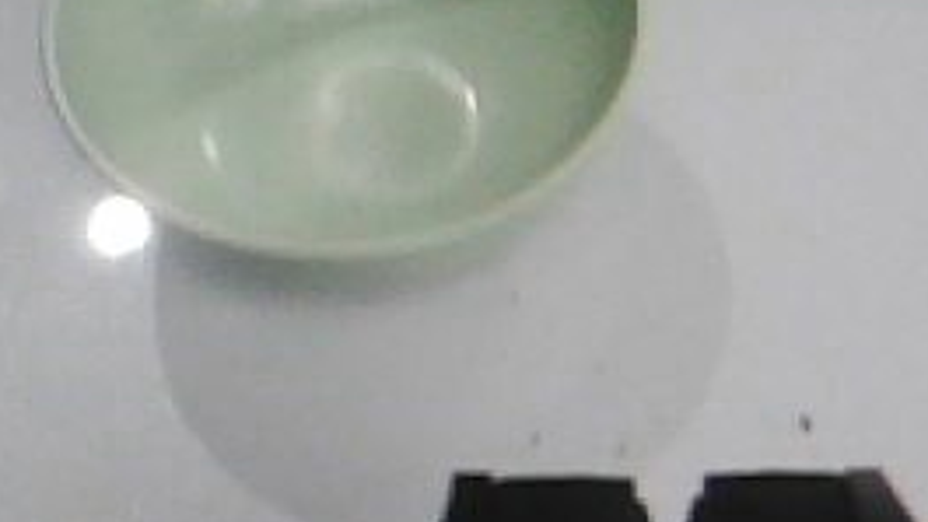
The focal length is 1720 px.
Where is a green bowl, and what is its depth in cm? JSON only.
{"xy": [348, 36], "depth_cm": 46.7}
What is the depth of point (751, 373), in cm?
41.6
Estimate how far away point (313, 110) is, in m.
0.45
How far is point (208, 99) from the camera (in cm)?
44.8
